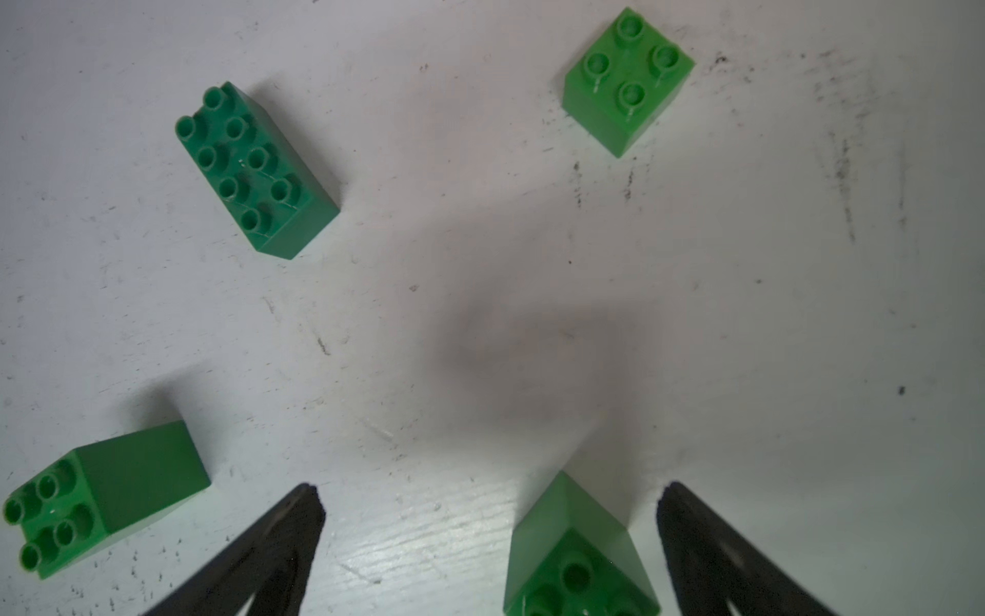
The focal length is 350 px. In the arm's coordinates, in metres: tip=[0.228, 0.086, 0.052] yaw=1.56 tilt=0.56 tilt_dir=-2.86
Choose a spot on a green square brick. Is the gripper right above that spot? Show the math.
Green square brick: pixel (573, 538)
Where the gripper would land: (511, 447)
Offset right in the picture ~ 0.022 m
Offset up in the picture ~ -0.011 m
Picture right, in the arm's axes = (cos(yaw), sin(yaw)) = (cos(1.56), sin(1.56)) = (0.011, 1.000)
Picture up, in the arm's axes = (-sin(yaw), cos(yaw)) = (-1.000, 0.011)
Move = offset right * picture right + offset up * picture up = 0.022 * (0.011, 1.000) + (-0.011) * (-1.000, 0.011) = (0.011, 0.022) m
New position = tip + move = (0.228, 0.086) + (0.011, 0.022) = (0.239, 0.108) m
Length of the move = sqrt(0.011**2 + 0.022**2) = 0.025 m
Lined up (within 0.02 m)? 0.025 >= 0.02, so no
